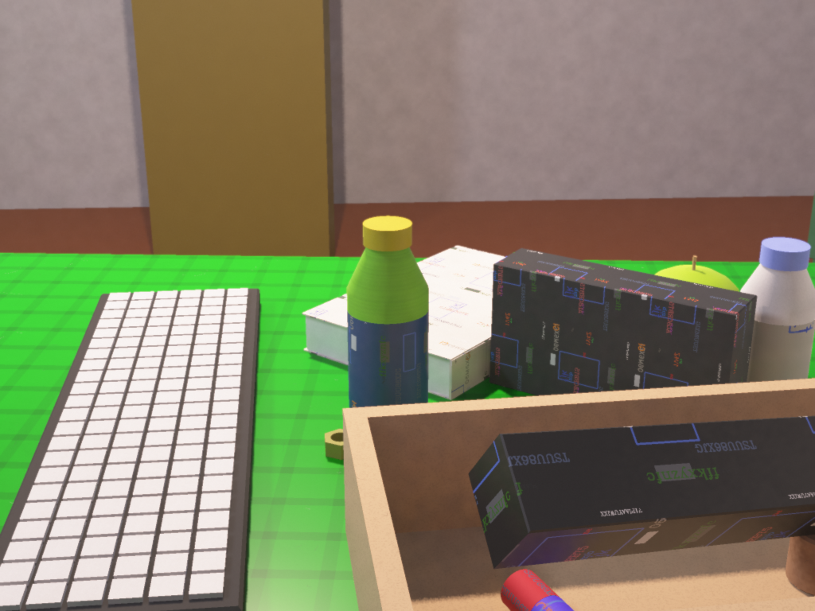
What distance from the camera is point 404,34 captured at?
324.3 centimetres

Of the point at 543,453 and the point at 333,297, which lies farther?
the point at 333,297

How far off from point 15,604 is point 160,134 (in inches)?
90.17

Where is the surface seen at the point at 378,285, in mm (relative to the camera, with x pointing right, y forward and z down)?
(-18, 674, -12)

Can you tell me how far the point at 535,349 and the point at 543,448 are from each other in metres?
0.286

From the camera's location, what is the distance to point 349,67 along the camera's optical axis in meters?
3.267

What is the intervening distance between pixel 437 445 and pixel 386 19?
2.783 meters

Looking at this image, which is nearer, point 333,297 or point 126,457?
point 126,457

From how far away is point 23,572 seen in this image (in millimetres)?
550

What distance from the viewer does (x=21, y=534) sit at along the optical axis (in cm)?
58.2

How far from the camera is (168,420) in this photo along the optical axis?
70.1cm

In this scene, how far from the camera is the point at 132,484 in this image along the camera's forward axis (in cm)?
63.4

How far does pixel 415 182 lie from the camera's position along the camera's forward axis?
340.8cm

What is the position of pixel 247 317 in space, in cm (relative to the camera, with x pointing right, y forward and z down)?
(-12.5, 86.7, 1.0)

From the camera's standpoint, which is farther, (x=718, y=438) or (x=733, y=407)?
(x=733, y=407)

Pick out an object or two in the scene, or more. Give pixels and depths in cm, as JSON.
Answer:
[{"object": "box", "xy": [611, 328], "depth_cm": 72.2}, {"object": "keyboard", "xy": [143, 463], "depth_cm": 65.1}]

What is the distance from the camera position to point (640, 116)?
3376 millimetres

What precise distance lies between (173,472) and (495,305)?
251 mm
